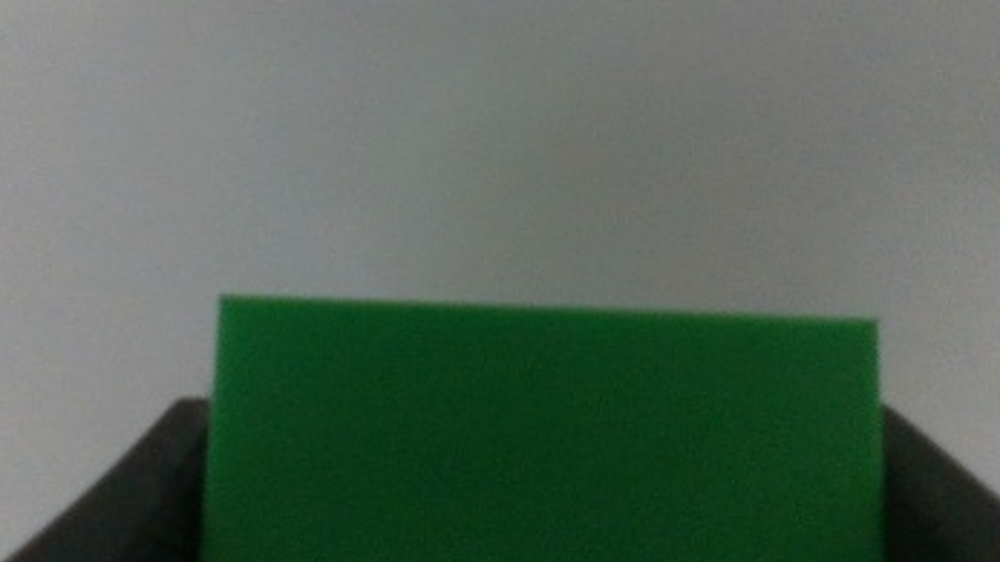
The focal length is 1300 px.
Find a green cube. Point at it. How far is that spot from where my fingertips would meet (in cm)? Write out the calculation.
Where the fingertips would meet: at (508, 508), depth ≈ 11.9 cm
Green cube: at (525, 485), depth ≈ 9.5 cm
Ahead = object depth - fingertip depth = 9.5 - 11.9 = -2.4 cm
Right of the fingertips ≈ 0.0 cm
Down from the fingertips ≈ -0.8 cm
Straight-line distance = √(ahead² + right² + down²) = √((-2.4)² + 0.0² + (-0.8)²) = 2.5 cm
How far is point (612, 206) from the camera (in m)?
0.191
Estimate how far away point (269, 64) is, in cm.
19.2
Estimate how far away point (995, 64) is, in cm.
20.0
